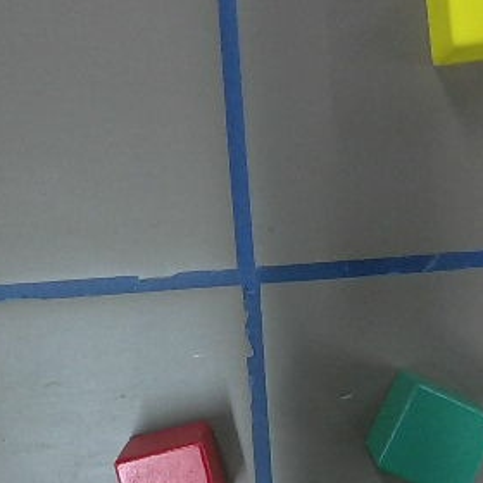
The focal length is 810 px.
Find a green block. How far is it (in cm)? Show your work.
Position in the image: (430, 439)
Endpoints: (378, 414), (481, 461)
Span in the image = sqrt((481 - 378)^2 + (461 - 414)^2) = 113 px
Real span: about 6.2 cm
Distance = focal length * real span / span in the image = 810 * 6.2 / 113 = 44.4 cm
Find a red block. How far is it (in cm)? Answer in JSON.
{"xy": [169, 470], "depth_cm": 44.1}
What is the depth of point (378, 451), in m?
0.444
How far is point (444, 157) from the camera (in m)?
0.447
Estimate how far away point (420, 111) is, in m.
0.444
